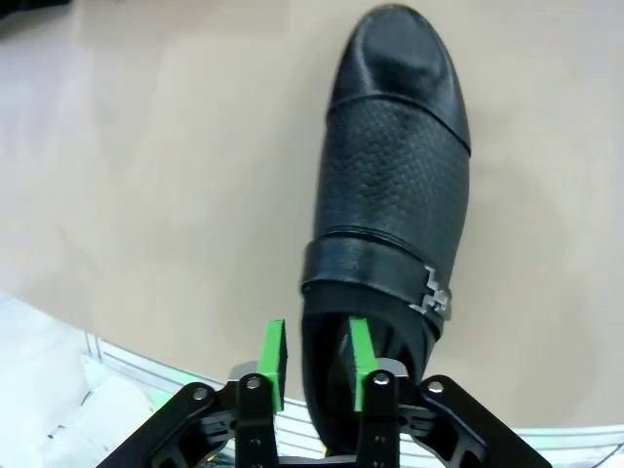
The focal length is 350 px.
The distance from the camera to the spot at pixel (518, 214) is 21.0 centimetres.
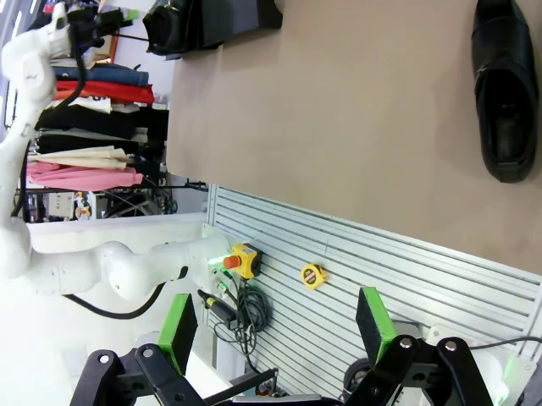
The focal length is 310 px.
The distance from the camera to the spot at pixel (217, 238) is 98.3 centimetres.
